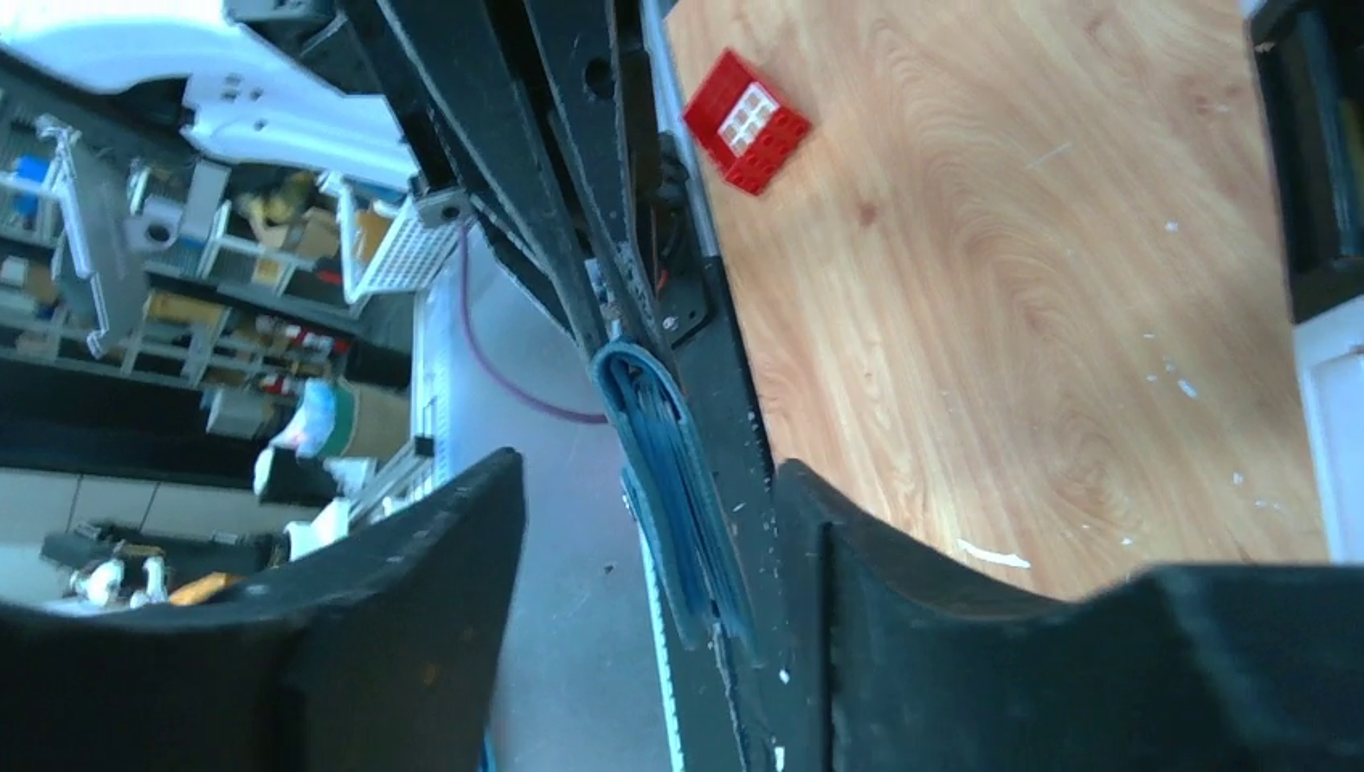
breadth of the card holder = 1.8 centimetres.
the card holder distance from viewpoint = 14.6 centimetres.
